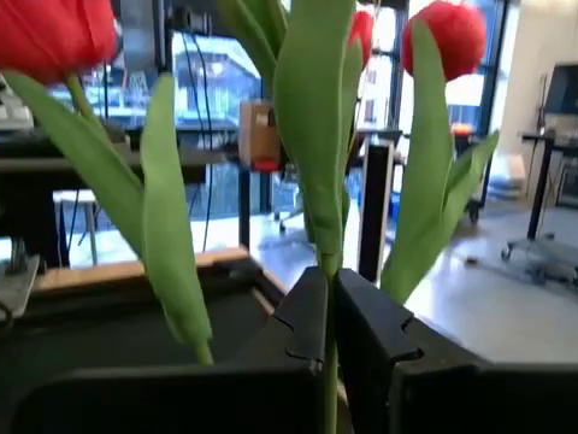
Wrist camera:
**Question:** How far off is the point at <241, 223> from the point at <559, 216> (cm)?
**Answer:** 315 cm

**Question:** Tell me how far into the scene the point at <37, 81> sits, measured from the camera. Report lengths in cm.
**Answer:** 14 cm

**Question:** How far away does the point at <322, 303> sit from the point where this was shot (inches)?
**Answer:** 3 in

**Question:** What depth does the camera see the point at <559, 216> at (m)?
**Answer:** 3.70 m

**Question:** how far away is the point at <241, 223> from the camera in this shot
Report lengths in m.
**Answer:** 2.58 m

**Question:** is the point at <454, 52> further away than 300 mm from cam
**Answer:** nope

